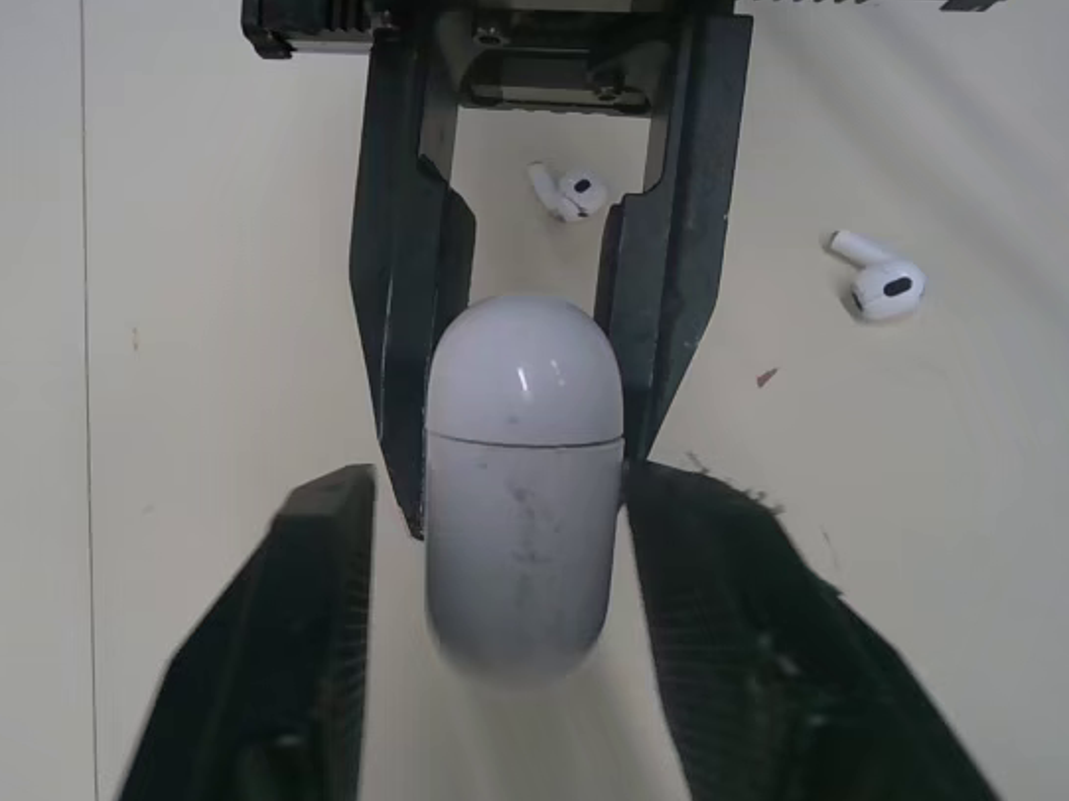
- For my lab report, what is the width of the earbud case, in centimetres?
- It measures about 2cm.
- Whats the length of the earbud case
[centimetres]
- Looks like 4cm.
